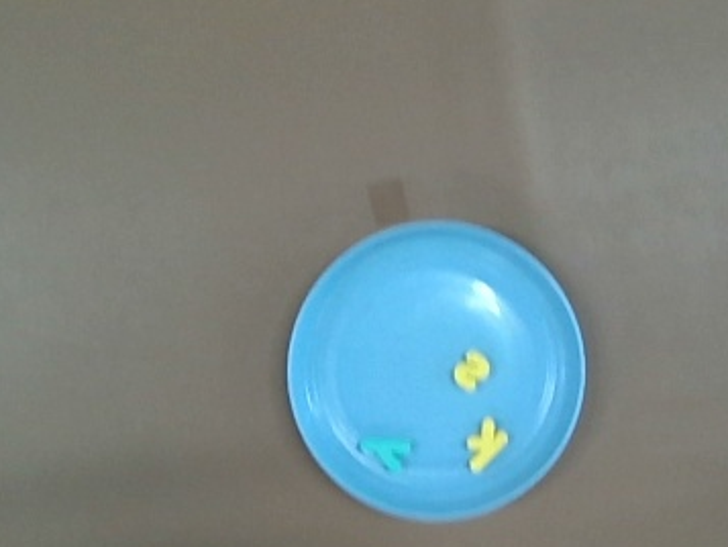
**Report the depth value at the point at [572, 533]. Use cm. Round it.**
53 centimeters

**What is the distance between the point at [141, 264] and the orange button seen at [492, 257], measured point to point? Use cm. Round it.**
This photo doesn't show any orange button.

**What's the 3D distance the point at [339, 401] to the point at [429, 129]? Use cm. Round it.**
20 centimeters

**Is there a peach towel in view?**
no

**Locate a blue plate and estimate the distance from the camera (cm).**
[376, 335], 54 centimeters

